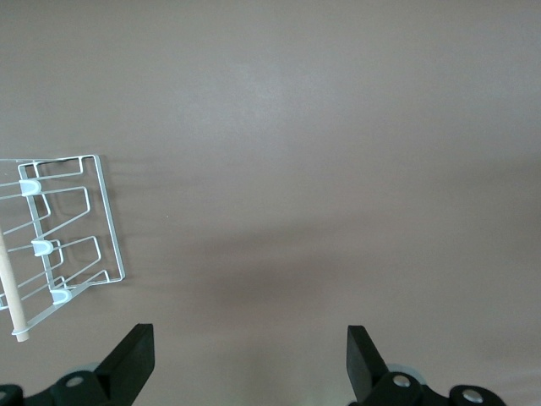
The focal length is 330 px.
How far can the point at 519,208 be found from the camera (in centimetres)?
59.5

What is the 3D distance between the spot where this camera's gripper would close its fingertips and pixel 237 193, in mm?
423

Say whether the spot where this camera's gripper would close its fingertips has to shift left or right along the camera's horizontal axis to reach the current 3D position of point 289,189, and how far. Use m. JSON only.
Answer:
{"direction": "right", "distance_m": 0.039}

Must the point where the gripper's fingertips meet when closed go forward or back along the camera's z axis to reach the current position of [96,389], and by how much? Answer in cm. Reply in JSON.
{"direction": "back", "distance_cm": 6.2}

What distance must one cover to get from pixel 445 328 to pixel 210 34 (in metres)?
0.683

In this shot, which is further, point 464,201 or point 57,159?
point 464,201

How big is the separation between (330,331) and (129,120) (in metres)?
0.525

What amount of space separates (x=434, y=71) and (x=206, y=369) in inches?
26.75

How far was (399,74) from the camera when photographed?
0.549 meters

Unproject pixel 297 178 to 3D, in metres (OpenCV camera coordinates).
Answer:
(0.042, -0.049, 0.574)

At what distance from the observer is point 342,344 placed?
24.78 inches

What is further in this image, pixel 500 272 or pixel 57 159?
pixel 500 272

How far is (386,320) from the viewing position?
2.048 ft

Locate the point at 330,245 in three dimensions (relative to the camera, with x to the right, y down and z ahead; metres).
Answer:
(0.103, 0.071, 0.596)

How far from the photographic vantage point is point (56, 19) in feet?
1.704

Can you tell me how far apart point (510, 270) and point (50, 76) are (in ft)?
2.902

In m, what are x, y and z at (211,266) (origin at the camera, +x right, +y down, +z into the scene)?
(-0.112, 0.109, 0.596)

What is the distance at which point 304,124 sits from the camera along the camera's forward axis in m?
0.559

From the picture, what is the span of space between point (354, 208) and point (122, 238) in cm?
41.8

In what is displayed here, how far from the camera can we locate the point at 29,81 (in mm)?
533

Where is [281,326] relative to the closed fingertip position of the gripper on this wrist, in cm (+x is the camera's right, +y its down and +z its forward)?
(2.5, 16.4, 45.5)

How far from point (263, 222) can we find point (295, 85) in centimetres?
24.2

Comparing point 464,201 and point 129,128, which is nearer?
point 129,128

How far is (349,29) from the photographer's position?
535 millimetres

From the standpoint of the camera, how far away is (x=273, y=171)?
570 millimetres

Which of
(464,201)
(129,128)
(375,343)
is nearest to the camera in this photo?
(129,128)

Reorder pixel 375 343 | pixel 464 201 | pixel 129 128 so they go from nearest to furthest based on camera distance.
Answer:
pixel 129 128, pixel 464 201, pixel 375 343
